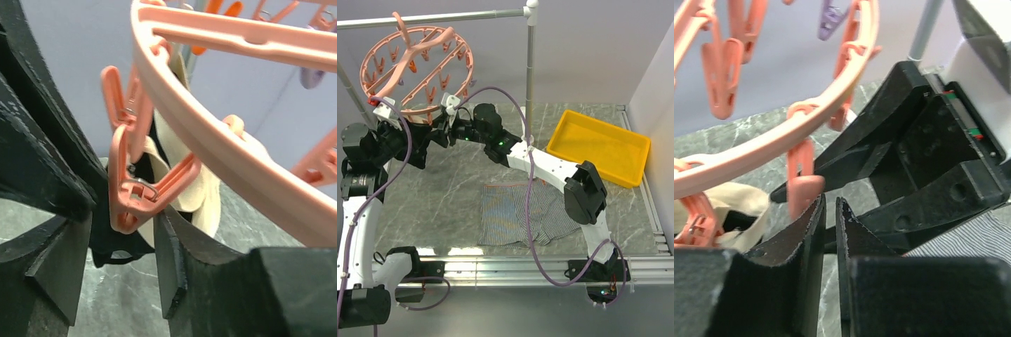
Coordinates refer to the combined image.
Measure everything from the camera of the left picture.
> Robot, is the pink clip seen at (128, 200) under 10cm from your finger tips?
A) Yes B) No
A
